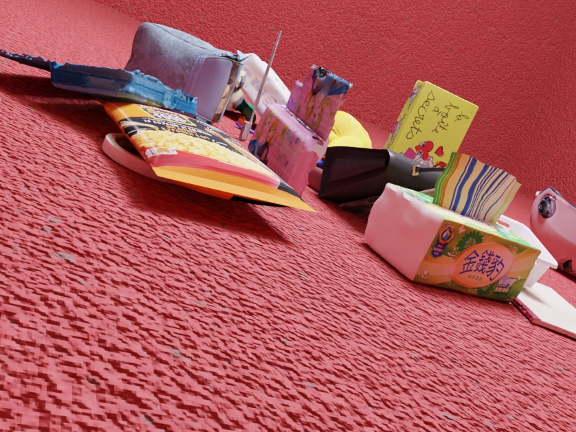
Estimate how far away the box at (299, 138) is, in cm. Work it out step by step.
Edges: (329, 71), (273, 171)
Physical size across the line of sight ~ 14.9 cm
Size in pixels = sqrt((329 - 273)**2 + (171 - 71)**2) = 115 px
Focal length ~ 630 px
Distance from the camera = focal length * physical size / size in pixels = 630 * 14.9 / 115 = 81.6 cm
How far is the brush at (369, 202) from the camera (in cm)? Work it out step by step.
Edges: (341, 208), (434, 189)
Physical size across the line of sight ~ 12.2 cm
Size in pixels = sqrt((434 - 341)**2 + (208 - 189)**2) = 95 px
Distance from the camera = focal length * physical size / size in pixels = 630 * 12.2 / 95 = 80.9 cm
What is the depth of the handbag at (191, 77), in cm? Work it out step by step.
Edges: (132, 42), (233, 91)
Physical size across the line of sight ~ 17.8 cm
Size in pixels = sqrt((233 - 132)**2 + (91 - 42)**2) = 112 px
Distance from the camera = focal length * physical size / size in pixels = 630 * 17.8 / 112 = 100.1 cm
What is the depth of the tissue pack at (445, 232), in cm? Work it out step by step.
Edges: (370, 246), (536, 247)
Physical size across the line of sight ~ 19.3 cm
Size in pixels = sqrt((536 - 370)**2 + (247 - 246)**2) = 166 px
Distance from the camera = focal length * physical size / size in pixels = 630 * 19.3 / 166 = 73.2 cm
